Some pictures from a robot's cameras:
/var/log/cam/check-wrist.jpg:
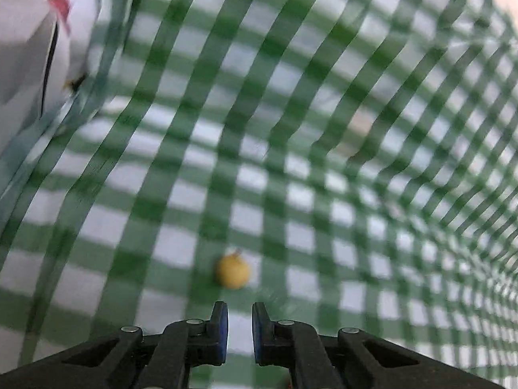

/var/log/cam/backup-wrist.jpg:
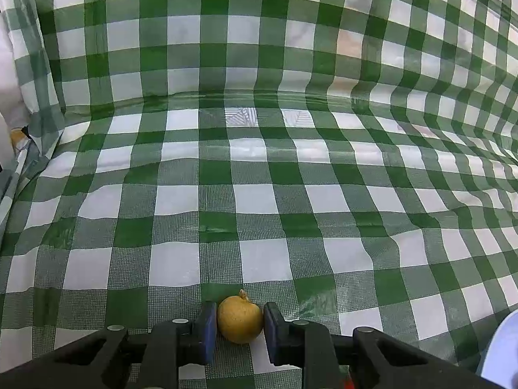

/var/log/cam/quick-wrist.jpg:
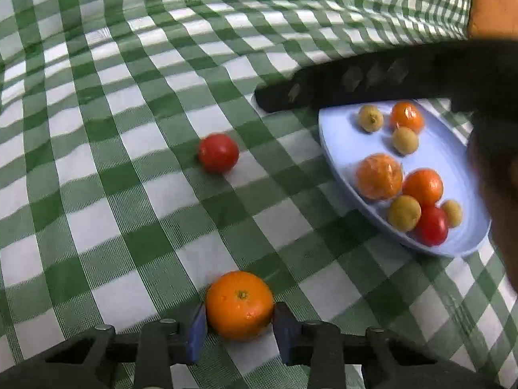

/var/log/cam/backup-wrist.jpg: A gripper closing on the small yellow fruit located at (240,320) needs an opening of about 25 millimeters.
